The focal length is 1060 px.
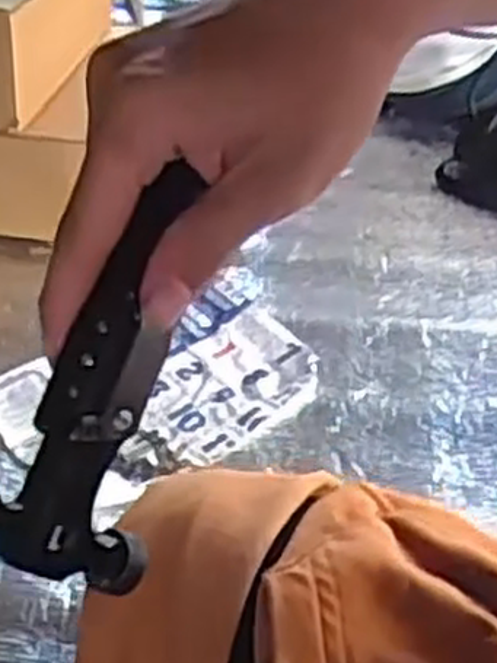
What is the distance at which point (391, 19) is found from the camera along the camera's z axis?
1.071 feet

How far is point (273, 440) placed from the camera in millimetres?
776

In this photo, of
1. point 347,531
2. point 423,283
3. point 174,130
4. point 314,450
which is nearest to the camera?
point 174,130

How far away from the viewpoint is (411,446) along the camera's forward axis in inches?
30.48

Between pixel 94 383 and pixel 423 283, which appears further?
pixel 423 283

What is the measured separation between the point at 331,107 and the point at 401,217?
706 millimetres

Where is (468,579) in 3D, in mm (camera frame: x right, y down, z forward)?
(89, 101, 434)

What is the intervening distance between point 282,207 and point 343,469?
46.0cm

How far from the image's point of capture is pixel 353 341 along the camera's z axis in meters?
0.85

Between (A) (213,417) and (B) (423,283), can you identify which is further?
(B) (423,283)

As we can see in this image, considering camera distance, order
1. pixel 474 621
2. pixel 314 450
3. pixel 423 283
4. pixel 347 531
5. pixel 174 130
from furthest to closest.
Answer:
pixel 423 283 → pixel 314 450 → pixel 347 531 → pixel 474 621 → pixel 174 130

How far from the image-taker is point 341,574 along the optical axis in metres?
0.43

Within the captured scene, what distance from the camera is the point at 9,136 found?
34.02 inches

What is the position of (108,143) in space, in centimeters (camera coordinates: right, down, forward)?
(-4.1, -5.4, 30.9)

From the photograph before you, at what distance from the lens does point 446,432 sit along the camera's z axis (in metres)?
0.78

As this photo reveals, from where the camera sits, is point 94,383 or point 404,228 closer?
point 94,383

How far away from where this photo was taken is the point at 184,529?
1.547 feet

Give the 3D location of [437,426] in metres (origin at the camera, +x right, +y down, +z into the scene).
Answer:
(0.139, 0.070, 0.787)

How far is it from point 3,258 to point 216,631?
58.1 centimetres

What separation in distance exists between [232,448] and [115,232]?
45.9 centimetres

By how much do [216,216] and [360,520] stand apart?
0.20 meters

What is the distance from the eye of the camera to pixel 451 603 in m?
0.42

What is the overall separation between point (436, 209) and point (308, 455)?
355 mm
